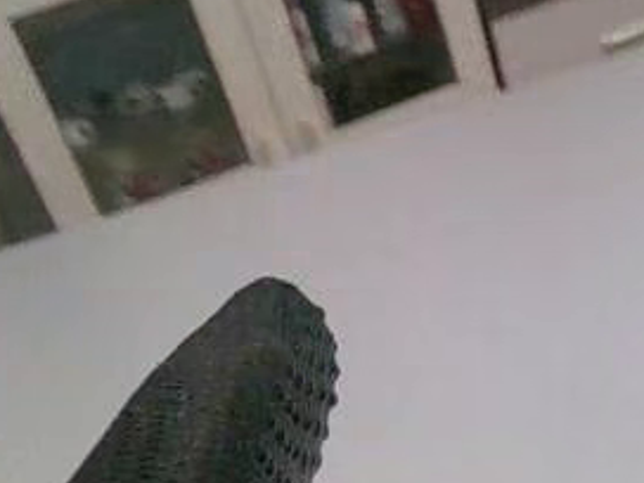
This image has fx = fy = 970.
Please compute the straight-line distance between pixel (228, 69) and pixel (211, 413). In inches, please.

44.1 inches.

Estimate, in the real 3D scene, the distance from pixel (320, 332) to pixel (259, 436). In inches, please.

0.9 inches.

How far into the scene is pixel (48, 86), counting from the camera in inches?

44.9 inches.

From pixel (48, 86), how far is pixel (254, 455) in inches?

44.1 inches.

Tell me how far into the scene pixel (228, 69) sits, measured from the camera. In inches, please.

46.1 inches.

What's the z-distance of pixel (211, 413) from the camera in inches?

3.0 inches.

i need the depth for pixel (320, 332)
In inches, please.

3.9 inches.

